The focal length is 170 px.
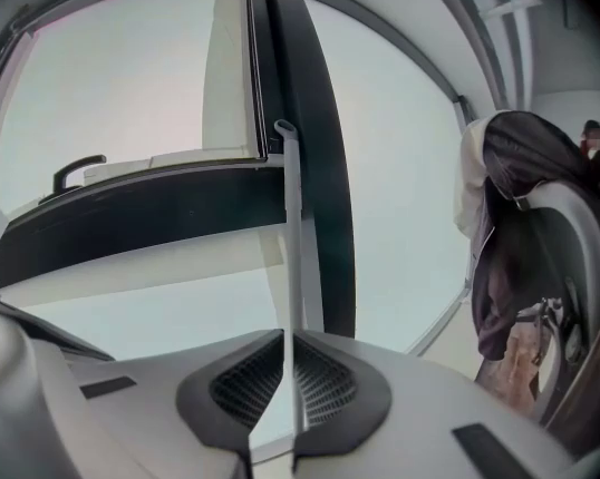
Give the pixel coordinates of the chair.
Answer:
[529,258]

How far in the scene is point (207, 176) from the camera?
8.29 inches

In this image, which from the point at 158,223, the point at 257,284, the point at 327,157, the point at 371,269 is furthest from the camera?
the point at 371,269

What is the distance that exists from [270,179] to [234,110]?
0.612 feet

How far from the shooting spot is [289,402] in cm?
37.4

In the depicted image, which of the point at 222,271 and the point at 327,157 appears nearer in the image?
the point at 327,157

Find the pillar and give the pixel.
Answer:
[321,189]

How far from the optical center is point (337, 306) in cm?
26.8

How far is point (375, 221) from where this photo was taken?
1.451 feet

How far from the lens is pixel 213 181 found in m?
0.215

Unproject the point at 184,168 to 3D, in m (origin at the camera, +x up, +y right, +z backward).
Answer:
(0.101, -0.157, -0.196)

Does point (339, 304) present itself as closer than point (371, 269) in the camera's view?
Yes

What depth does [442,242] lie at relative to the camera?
27.52 inches

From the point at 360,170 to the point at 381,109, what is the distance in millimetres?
278

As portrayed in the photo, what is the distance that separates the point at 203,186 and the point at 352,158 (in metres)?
0.346

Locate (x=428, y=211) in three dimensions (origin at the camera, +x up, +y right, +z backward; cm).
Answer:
(12.2, 52.8, -60.4)

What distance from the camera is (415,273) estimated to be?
581 mm

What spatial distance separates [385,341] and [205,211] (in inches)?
27.75

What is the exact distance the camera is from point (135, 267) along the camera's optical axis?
0.672ft
